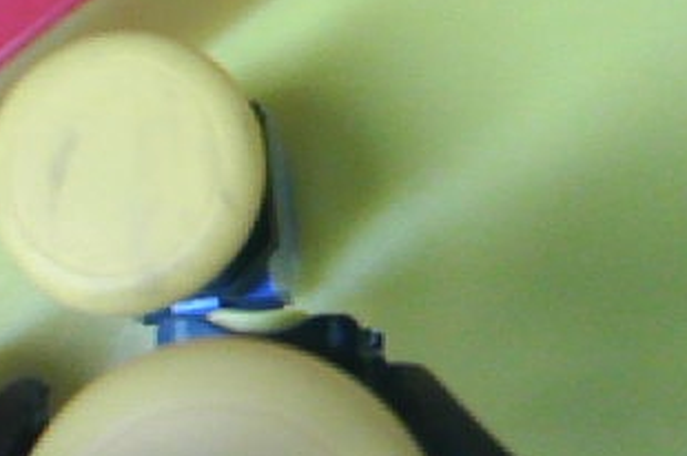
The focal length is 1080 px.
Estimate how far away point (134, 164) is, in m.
0.14
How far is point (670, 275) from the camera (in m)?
0.20
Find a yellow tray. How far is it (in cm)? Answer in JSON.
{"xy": [564, 7], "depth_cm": 20.8}
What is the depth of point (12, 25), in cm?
19.7
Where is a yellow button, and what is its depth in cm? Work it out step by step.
Position in the image: (127, 162)
Edge pixels: (27, 269), (224, 72)
Size in pixels = √((224 - 27)² + (269 - 72)²) = 279 px
Actual size ≈ 3.7 cm
Depth = focal length · actual size / size in pixels = 1080 · 3.7 / 279 = 14.3 cm
